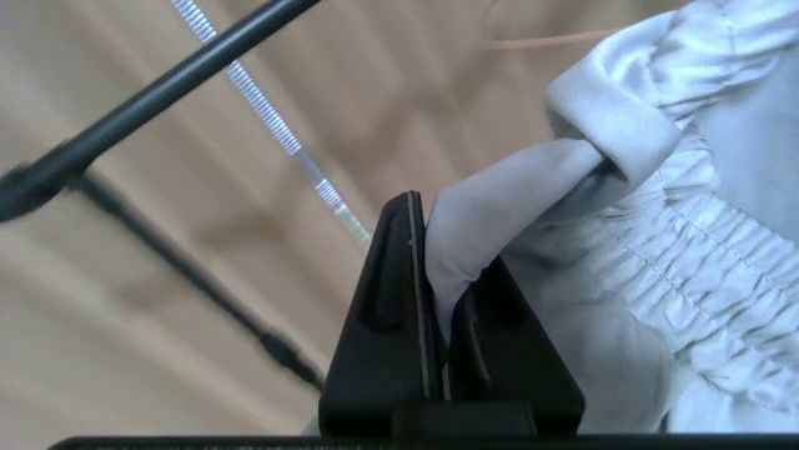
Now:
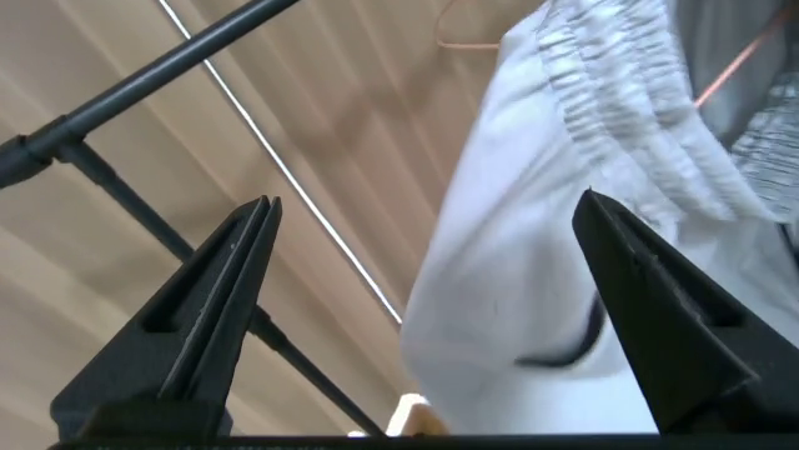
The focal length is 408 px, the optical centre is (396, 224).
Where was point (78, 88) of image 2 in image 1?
[103, 100]
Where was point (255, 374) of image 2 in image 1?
[291, 388]
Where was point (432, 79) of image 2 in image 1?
[482, 76]
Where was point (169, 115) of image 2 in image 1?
[196, 126]
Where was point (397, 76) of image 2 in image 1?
[442, 74]
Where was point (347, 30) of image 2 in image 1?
[386, 25]
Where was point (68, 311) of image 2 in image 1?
[104, 326]
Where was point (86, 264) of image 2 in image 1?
[120, 280]
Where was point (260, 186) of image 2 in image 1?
[293, 198]
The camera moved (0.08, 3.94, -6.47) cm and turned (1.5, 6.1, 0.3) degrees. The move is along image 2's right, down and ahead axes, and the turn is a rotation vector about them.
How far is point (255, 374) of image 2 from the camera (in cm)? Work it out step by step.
In image 1: (291, 388)
Lens distortion: small
Corrected for the turn = (291, 388) rotated by (-1.5, -6.1, -0.3) degrees = (243, 407)
Shift in y = 407 - 374 = 33 px
Pixels from centre = 407 - 224 = 183 px
Depth = (focal length * move down - pixels from centre * move ahead) / shift = (408 * 3.94 - 183 * (-6.47)) / 33 = (1607.52 - (-1184.01)) / 33 = 2791.53 / 33 = 84.6 cm
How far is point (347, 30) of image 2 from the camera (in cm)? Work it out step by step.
In image 1: (386, 25)
Lens distortion: small
Corrected for the turn = (386, 25) rotated by (-1.5, -6.1, -0.3) degrees = (342, 37)
Shift in y = 37 - 30 = 7 px, too small to triangulate
Depth by eye ≈ 64.3 cm
